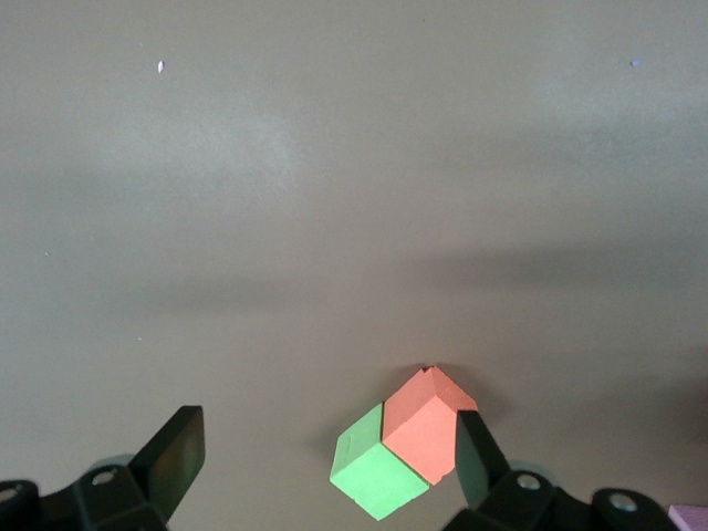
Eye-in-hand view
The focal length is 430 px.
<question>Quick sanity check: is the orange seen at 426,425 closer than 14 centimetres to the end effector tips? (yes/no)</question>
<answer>No.</answer>
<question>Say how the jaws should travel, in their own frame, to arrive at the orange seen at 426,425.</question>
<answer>Right by 6.5 centimetres, down by 7.6 centimetres, forward by 16.9 centimetres.</answer>
